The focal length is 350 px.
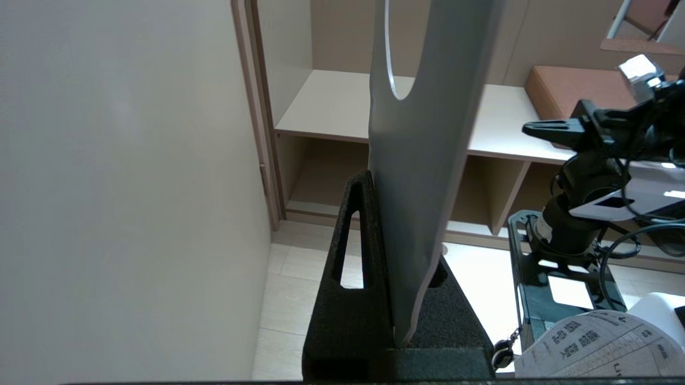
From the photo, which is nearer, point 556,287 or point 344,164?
point 556,287

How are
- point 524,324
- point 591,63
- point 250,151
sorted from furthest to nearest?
point 591,63, point 250,151, point 524,324

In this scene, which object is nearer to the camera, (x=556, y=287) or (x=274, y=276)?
(x=556, y=287)

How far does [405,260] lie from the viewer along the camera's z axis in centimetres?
8.3

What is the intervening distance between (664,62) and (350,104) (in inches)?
42.87

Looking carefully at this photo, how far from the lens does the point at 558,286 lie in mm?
521

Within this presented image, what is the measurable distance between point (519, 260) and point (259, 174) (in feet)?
2.492

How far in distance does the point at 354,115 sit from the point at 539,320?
85.4cm

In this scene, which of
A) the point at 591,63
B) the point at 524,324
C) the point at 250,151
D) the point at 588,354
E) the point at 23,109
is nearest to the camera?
the point at 23,109

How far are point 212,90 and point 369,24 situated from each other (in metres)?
0.796

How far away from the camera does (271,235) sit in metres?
1.236

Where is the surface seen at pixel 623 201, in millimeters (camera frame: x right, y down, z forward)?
(378, 6, 463)

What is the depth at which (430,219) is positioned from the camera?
0.071 metres

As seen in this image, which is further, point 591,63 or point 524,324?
point 591,63

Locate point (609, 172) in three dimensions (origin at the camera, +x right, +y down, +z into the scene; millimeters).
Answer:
(346, -33, 446)

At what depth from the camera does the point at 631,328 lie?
0.275 metres

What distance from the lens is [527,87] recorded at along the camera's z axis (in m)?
1.263

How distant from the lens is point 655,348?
262mm

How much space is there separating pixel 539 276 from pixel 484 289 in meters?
0.630

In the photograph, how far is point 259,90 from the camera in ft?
3.154

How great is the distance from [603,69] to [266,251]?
1350 mm

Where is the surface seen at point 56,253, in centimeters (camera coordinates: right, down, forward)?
(-23.3, 4.6, 28.0)

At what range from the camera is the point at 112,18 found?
368 mm
